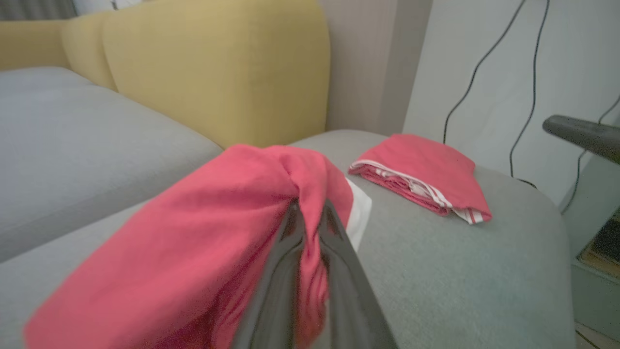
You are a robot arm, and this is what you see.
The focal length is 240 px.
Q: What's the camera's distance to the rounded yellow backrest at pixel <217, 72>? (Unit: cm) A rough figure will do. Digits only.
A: 54
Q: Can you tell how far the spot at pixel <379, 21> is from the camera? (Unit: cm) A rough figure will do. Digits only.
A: 57
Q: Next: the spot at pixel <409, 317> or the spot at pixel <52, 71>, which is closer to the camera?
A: spot at pixel <409, 317>
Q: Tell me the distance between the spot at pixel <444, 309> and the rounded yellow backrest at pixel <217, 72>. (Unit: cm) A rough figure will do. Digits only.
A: 60
